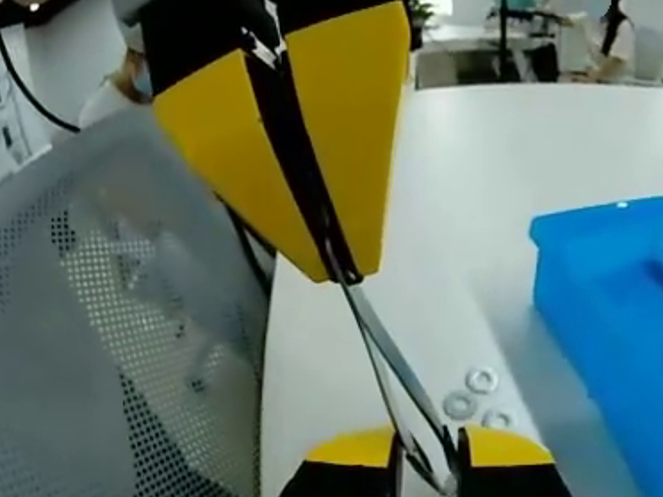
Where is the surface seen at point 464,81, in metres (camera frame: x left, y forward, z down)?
(-0.911, 2.426, -1.233)

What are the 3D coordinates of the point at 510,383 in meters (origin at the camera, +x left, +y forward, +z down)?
(-0.082, 0.157, 0.066)

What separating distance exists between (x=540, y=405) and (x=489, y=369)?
0.032 meters

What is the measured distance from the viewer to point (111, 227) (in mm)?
184

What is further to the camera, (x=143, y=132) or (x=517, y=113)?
(x=517, y=113)

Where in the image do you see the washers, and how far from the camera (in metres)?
(478, 382), 0.163 metres

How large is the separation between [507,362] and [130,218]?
0.219 m

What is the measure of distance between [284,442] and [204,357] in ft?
0.208

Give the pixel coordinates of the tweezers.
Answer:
(387, 366)

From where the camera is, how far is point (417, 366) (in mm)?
180

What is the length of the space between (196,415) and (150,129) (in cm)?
17.9

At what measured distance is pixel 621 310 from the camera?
16.4 centimetres

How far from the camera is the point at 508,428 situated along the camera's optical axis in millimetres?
139

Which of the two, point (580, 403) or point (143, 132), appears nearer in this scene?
point (580, 403)

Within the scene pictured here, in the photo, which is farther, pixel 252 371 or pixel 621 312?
pixel 252 371

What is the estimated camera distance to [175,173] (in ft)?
0.783

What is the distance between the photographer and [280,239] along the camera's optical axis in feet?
0.222

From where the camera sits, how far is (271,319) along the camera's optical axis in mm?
231

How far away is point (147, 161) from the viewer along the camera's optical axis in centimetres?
22.0
